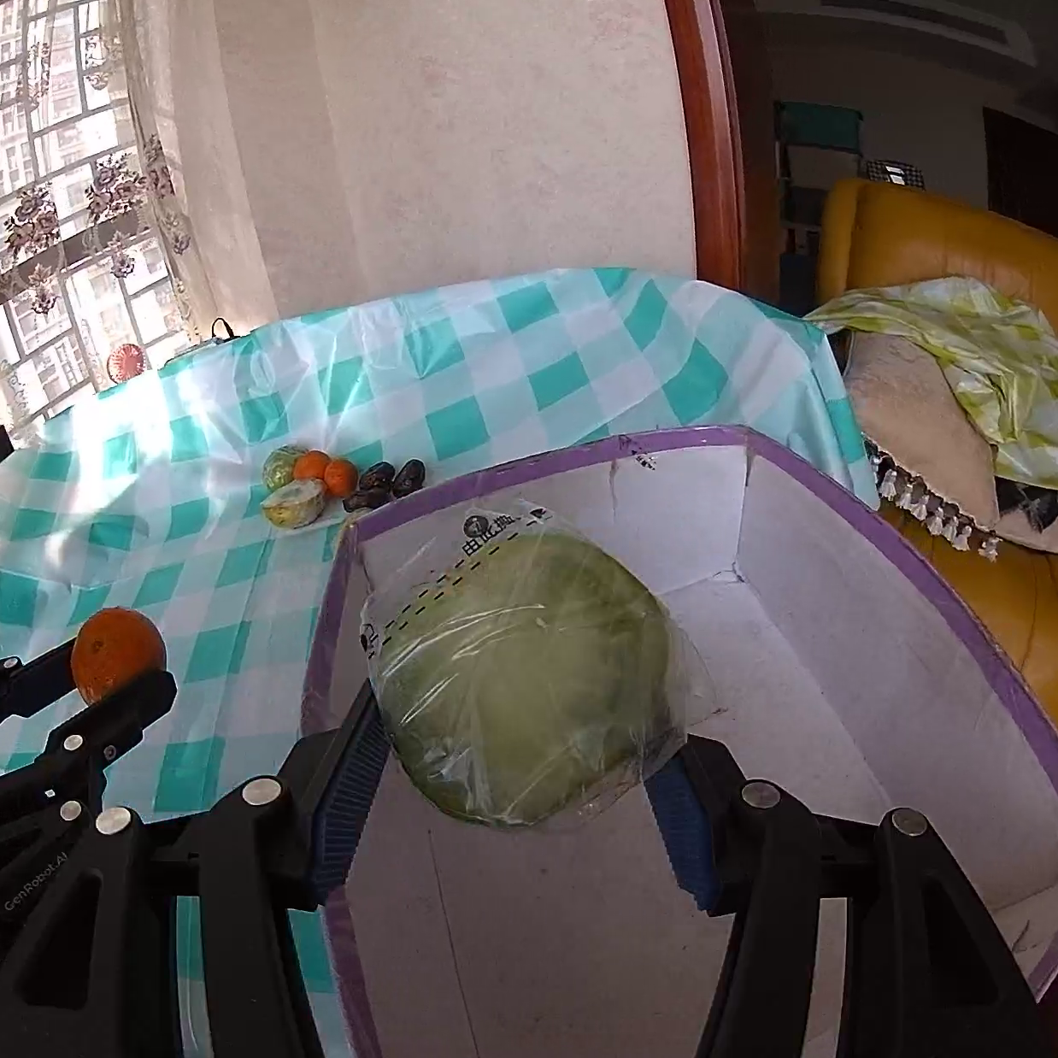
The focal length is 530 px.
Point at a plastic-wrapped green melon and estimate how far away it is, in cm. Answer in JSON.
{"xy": [522, 678], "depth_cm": 9.4}
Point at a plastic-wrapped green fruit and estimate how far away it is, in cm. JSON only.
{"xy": [280, 462], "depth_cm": 52.6}
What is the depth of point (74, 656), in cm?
14.0
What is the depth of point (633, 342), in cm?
44.8
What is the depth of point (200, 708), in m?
0.33
